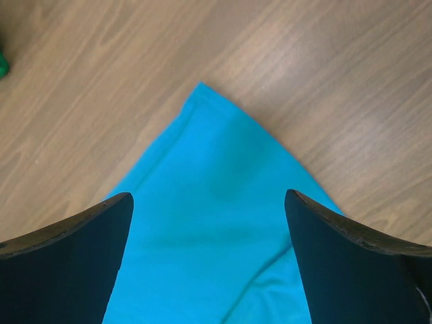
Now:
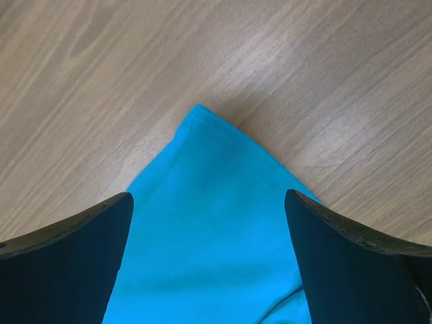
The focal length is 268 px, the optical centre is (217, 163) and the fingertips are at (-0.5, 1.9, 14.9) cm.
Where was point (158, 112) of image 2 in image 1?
[169, 90]
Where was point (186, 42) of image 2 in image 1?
[193, 31]
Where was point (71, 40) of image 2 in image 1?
[101, 31]
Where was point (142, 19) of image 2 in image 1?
[157, 13]
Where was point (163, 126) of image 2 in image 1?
[173, 102]
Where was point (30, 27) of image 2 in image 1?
[70, 22]
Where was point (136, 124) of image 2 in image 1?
[150, 100]
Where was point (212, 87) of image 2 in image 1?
[214, 70]
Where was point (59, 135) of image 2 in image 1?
[89, 109]
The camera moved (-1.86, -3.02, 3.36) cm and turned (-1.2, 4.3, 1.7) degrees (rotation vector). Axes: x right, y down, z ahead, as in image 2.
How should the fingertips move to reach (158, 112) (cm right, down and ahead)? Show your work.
In image 1: (169, 90)
Lens distortion: small
Corrected for the turn = (169, 90) rotated by (1.2, -4.3, -1.7) degrees = (145, 84)
Shift in y = 84 - 112 = -28 px
Pixels from centre = 84 - 163 = -79 px
Depth = (focal length * move down - pixels from centre * move ahead) / shift = (268 * (-3.02) - (-79) * 3.36) / (-28) = (-809.36 - (-265.44)) / (-28) = -543.92 / (-28) = 19.4 cm
Right of the camera = (x - centre x) * depth / focal length = (158 - 217) * 19.4 / 268 = -4.3 cm
Down from the camera = (y - centre y) * depth / focal length = (112 - 163) * 19.4 / 268 = -3.7 cm
Offset = (right, down, depth) - fingertips = (-4.3, -3.7, 19.4) - (-0.5, 1.9, 14.9) = (-3.8, -5.6, 4.5) cm
If I closed now, would that point be between the fingertips? no
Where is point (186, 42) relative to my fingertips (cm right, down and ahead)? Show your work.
In image 1: (193, 31)
Lens distortion: small
Corrected for the turn = (193, 31) rotated by (1.2, -4.3, -1.7) degrees = (168, 24)
Shift in x = 168 - 186 = -18 px
Pixels from centre = 168 - 217 = -49 px
Depth = (focal length * move right - pixels from centre * move ahead) / shift = (268 * (-1.86) - (-49) * 3.36) / (-18) = (-498.48 - (-164.64)) / (-18) = -333.84 / (-18) = 18.5 cm
Right of the camera: about -2.1 cm
Down from the camera: about -8.5 cm
Offset = (right, down, depth) - fingertips = (-2.1, -8.5, 18.5) - (-0.5, 1.9, 14.9) = (-1.6, -10.4, 3.6) cm
If I closed now, would that point be between the fingertips? no
